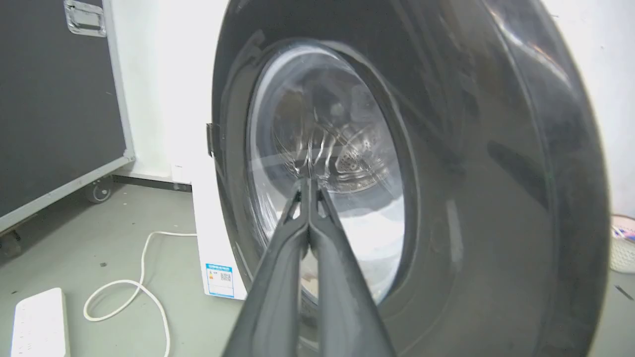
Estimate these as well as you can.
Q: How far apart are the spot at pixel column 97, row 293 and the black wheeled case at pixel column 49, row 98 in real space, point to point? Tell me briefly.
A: 62.9 cm
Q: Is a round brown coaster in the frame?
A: nope
